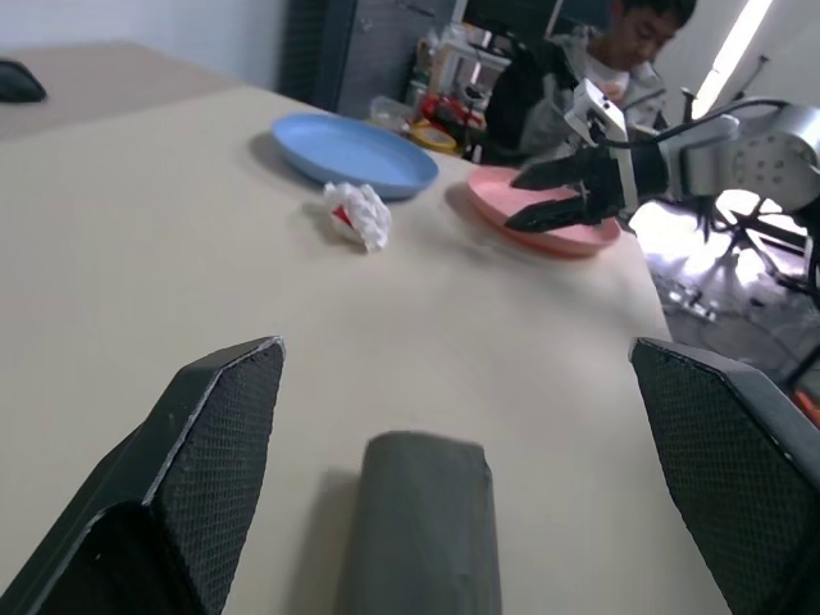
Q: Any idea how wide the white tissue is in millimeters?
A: 50 mm
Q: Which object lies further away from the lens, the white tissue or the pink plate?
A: the pink plate
